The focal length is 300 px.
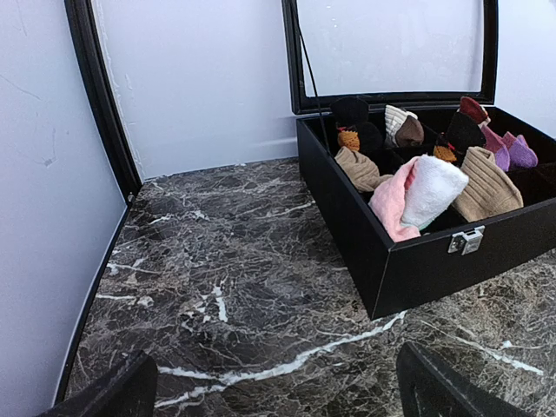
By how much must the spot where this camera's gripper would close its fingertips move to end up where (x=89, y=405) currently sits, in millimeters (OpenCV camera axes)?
(-49, -3, -37)

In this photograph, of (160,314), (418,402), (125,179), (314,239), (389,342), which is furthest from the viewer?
(125,179)

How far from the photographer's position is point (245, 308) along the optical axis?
0.233m

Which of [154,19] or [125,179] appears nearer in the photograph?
[154,19]

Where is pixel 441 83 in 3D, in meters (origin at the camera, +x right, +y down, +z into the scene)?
(0.267, -0.196, 0.385)

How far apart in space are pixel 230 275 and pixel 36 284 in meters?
0.200

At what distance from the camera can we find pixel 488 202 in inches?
8.36

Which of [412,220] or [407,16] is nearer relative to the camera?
[412,220]

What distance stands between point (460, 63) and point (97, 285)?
0.581m

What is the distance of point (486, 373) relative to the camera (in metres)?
0.151

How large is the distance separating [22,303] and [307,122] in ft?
1.213

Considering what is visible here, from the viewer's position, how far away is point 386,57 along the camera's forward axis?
0.362 meters

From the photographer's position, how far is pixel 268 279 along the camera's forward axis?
25.8cm

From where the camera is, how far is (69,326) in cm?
25.9

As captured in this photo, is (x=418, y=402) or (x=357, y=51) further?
(x=357, y=51)

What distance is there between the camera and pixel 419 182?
7.08 inches

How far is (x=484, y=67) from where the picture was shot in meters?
0.367

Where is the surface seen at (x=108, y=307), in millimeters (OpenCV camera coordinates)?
(-153, 92, 242)

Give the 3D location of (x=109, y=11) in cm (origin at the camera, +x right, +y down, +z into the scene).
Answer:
(-22.8, -28.0, 31.6)

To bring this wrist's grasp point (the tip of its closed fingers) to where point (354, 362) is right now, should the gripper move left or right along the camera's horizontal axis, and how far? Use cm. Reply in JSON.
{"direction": "right", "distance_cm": 5.5}

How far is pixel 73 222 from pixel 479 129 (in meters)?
0.469

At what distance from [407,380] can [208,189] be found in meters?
0.345

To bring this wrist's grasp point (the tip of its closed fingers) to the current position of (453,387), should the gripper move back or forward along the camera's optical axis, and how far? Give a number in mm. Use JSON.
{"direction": "back", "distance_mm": 34}

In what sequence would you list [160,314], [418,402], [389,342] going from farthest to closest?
[160,314] → [389,342] → [418,402]

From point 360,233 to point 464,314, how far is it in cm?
11.4

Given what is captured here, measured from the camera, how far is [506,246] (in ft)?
0.631

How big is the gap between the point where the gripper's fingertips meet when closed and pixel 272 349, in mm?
119
